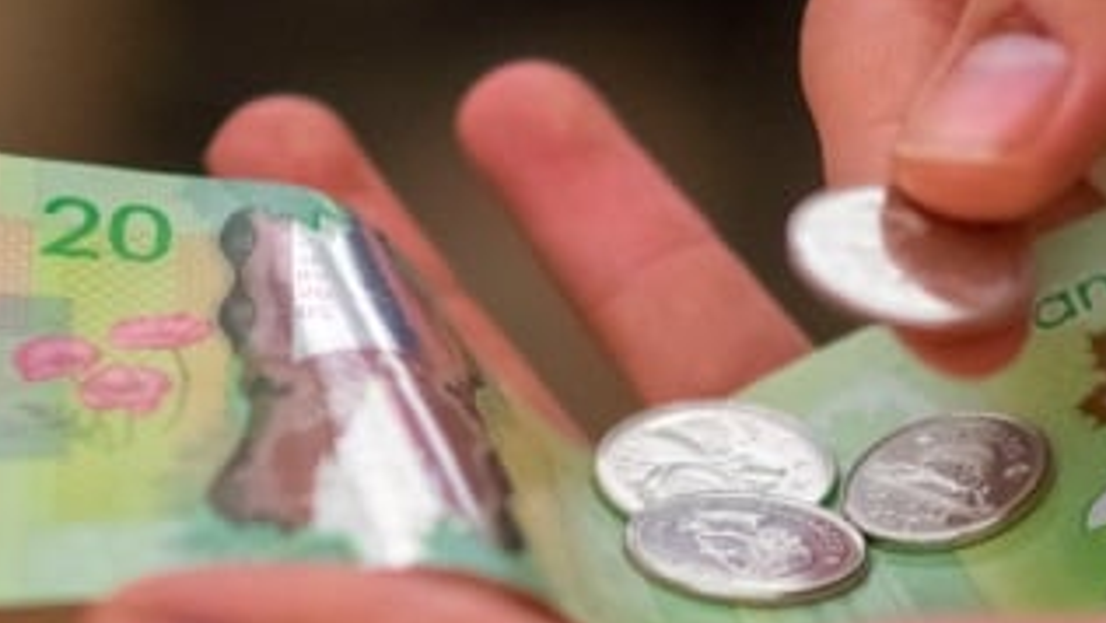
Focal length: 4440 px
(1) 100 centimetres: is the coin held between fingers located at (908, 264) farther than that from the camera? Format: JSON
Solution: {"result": false}
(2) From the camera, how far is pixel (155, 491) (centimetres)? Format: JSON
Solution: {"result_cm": 39.3}
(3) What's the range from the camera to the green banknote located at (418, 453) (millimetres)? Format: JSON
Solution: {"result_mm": 395}
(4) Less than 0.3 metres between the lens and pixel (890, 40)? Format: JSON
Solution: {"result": false}
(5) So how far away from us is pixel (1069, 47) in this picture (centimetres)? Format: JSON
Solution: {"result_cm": 41.9}
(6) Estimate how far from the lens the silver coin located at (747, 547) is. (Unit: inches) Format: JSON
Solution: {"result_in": 16.5}
